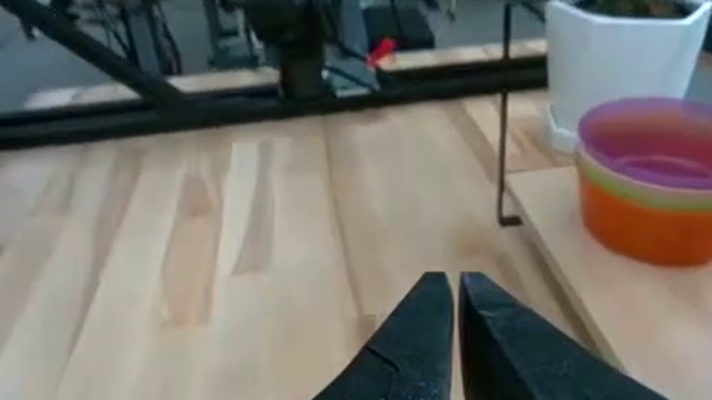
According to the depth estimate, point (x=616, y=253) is 0.369 meters from the camera.
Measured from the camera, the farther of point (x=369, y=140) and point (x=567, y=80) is point (x=369, y=140).
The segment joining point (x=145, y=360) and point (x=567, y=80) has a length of 0.416 meters.
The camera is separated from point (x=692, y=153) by 0.399 meters.
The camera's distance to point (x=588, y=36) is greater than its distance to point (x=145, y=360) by 0.107 meters.
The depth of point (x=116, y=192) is 0.589 meters.
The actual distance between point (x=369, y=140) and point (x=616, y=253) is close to 0.319 meters.
